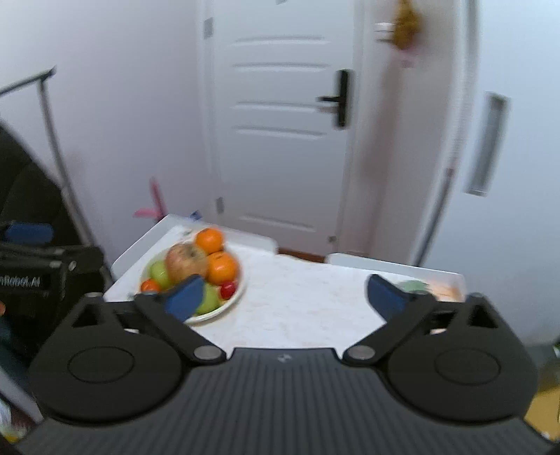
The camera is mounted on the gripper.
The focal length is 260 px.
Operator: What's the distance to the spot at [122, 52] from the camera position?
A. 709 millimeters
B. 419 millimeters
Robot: A. 709 millimeters
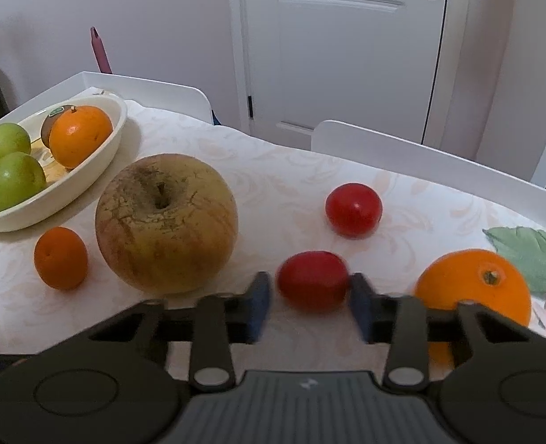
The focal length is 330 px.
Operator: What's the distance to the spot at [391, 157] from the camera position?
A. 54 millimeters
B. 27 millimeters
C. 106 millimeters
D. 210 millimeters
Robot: D. 210 millimeters
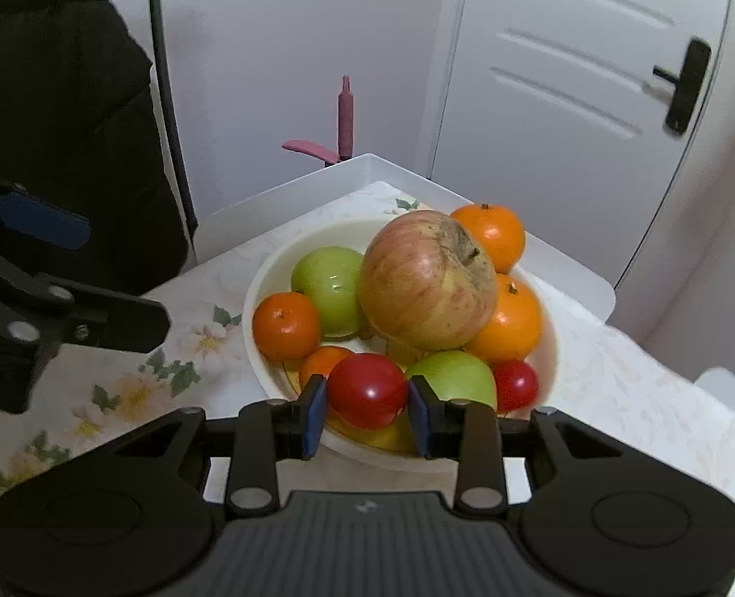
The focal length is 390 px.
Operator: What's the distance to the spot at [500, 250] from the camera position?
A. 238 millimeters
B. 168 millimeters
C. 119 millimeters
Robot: A. 238 millimeters
